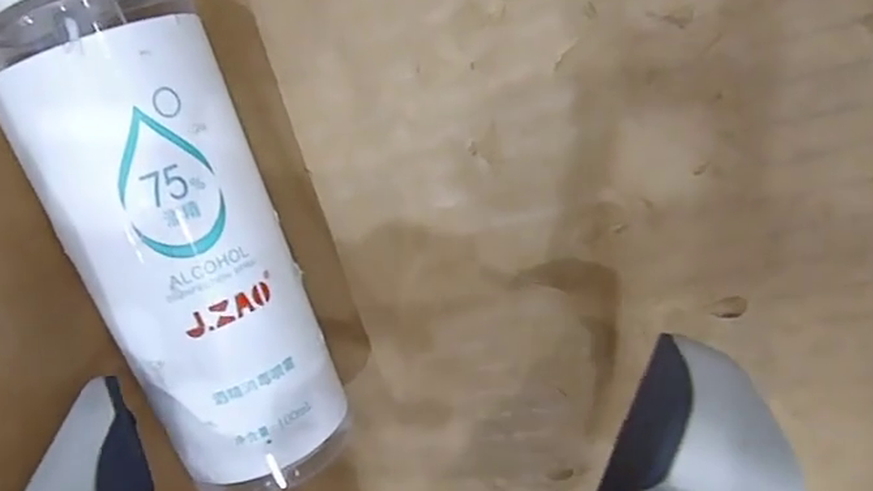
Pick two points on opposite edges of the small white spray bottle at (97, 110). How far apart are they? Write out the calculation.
True size ≈ 4.1 cm
Edge pixels: (14, 152), (211, 53)
Apparent size = sqrt((211 - 14)^2 + (152 - 53)^2) = 220 px
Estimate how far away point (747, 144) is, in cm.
11.1
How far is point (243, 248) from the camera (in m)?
0.126
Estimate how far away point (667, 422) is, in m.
0.093
